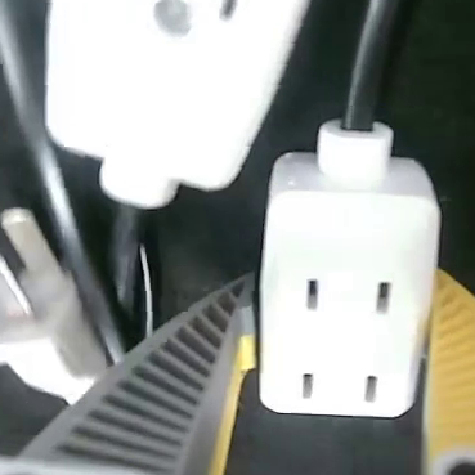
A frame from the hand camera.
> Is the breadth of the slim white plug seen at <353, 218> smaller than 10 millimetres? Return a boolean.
False
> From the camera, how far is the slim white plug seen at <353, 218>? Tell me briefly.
The camera is separated from the slim white plug seen at <353, 218> by 92 millimetres.
